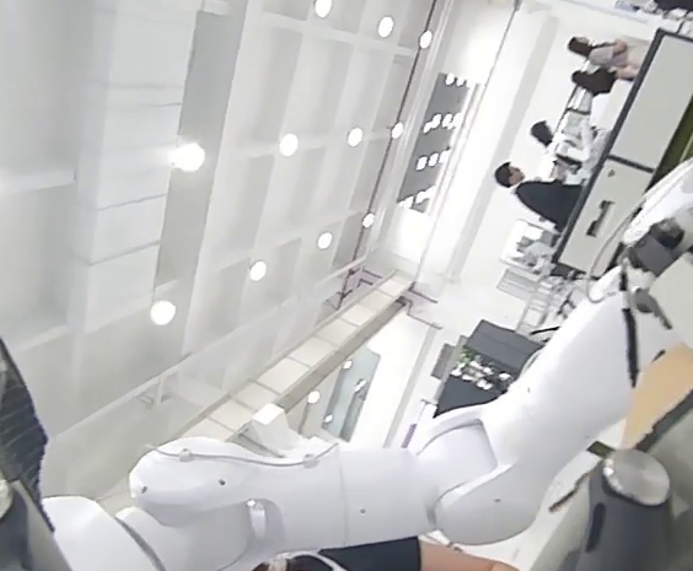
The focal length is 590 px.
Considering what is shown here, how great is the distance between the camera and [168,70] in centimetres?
473.5

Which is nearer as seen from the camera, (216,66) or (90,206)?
(90,206)

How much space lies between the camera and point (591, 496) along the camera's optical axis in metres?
0.076

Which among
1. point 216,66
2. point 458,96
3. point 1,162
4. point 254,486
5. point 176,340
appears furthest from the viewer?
point 458,96

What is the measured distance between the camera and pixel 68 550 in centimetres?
39.3

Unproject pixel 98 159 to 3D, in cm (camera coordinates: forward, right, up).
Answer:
(451.4, -198.3, 100.2)

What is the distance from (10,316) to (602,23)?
5.896 metres

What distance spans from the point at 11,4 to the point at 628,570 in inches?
194.13

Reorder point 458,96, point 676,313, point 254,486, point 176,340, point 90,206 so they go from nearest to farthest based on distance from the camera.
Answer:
point 676,313
point 254,486
point 90,206
point 176,340
point 458,96

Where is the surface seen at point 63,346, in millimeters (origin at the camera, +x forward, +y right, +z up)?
(4854, -2453, -512)

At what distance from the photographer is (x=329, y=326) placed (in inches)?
274.61

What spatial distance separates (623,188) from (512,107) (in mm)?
5343

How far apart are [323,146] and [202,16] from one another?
200.3 centimetres

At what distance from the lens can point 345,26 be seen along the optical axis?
6.240 meters

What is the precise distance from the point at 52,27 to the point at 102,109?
25.64 inches

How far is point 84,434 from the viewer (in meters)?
5.196

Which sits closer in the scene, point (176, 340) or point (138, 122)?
point (138, 122)

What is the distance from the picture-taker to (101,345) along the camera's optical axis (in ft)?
17.002

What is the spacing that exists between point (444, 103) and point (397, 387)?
3417 mm

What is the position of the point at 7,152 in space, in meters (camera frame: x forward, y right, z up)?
(4.199, -2.534, 0.990)

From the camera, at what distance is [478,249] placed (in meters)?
6.805

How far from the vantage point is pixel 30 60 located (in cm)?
411.4

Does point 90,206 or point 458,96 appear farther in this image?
point 458,96
